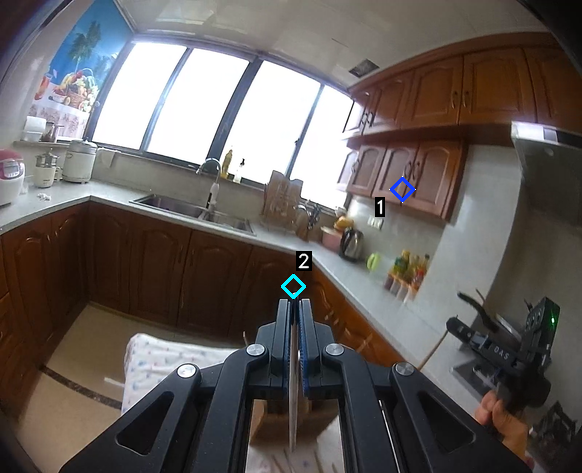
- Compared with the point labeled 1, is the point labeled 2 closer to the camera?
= No.
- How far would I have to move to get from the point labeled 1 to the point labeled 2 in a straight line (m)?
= 0.89
